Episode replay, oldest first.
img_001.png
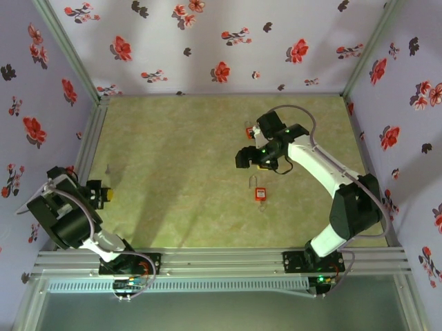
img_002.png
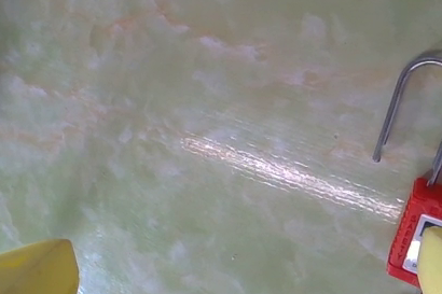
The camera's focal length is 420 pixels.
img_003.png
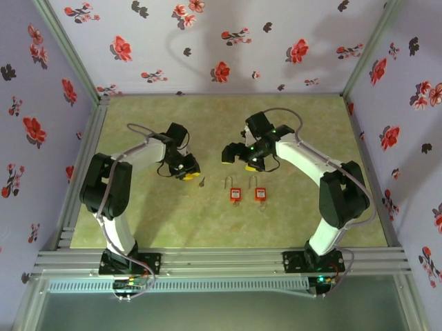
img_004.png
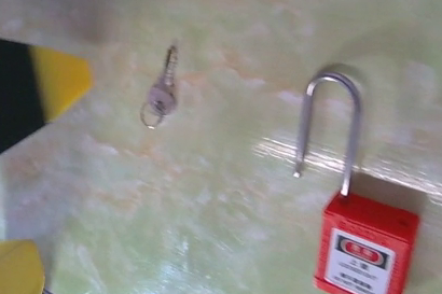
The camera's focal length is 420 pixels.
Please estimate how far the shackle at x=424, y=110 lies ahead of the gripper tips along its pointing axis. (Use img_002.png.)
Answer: approx. 4.1 inches
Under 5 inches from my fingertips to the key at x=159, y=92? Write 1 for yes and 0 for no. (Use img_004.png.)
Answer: 0
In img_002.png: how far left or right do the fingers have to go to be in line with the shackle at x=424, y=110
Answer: 3.4 inches to the right
